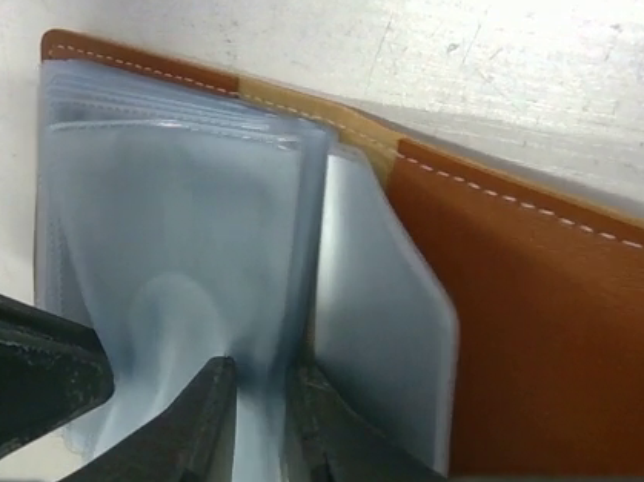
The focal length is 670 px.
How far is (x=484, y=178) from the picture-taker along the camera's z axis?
0.395 ft

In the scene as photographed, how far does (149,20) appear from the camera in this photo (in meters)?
0.152

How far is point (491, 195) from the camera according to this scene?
0.395ft

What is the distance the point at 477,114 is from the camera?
12.0cm

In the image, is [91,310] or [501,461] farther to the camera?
[91,310]

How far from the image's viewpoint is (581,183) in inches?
4.47

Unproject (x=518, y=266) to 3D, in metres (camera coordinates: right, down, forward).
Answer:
(0.034, 0.005, 0.120)

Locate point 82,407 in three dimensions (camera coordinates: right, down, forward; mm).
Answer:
(-55, 38, 146)

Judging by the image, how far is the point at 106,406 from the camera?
161mm

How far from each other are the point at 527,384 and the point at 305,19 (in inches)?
3.19

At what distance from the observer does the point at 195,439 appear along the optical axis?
0.096 metres

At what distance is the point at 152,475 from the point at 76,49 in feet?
0.401

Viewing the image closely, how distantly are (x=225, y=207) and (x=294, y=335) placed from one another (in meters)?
0.029

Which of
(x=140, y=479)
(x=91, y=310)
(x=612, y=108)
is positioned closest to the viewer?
(x=140, y=479)

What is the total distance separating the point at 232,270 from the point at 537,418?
0.214 ft

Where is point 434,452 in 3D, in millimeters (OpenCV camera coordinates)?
(20, 38, 119)

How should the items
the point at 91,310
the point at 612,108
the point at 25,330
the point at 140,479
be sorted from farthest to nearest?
the point at 91,310 → the point at 25,330 → the point at 612,108 → the point at 140,479

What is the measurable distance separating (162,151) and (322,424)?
2.73 inches

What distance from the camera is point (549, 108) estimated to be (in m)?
0.113

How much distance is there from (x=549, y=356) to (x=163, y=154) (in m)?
0.085

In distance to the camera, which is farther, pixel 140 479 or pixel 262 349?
pixel 262 349

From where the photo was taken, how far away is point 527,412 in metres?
0.124

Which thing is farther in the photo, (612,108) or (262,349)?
(262,349)
